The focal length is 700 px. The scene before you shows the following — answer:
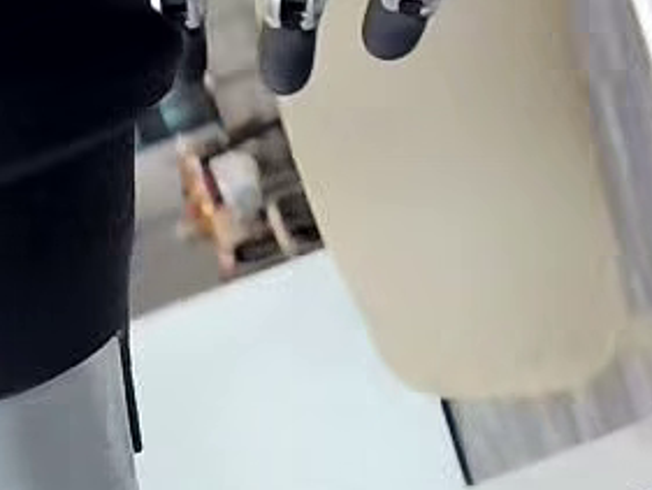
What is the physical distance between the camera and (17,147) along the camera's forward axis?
51mm

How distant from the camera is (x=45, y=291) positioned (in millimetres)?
60

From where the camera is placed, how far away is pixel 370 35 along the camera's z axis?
0.598 feet

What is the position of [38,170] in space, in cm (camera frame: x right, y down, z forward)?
(-2.3, -0.6, 5.4)

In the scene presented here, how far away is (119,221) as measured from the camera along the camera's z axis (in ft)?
0.213

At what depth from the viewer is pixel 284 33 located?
0.175 meters

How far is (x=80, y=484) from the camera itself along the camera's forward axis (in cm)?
7.1

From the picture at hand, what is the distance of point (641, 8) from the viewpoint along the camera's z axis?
41.2 centimetres

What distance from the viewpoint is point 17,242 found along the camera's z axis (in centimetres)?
5.7

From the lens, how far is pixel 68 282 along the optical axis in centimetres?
6.2
